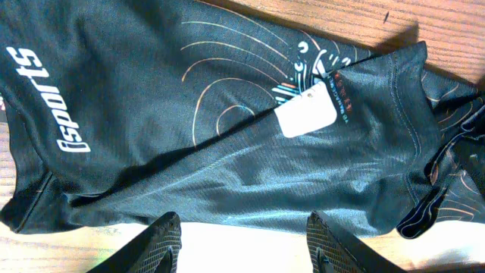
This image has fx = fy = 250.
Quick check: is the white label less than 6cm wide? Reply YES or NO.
YES

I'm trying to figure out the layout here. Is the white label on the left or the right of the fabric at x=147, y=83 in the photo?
right

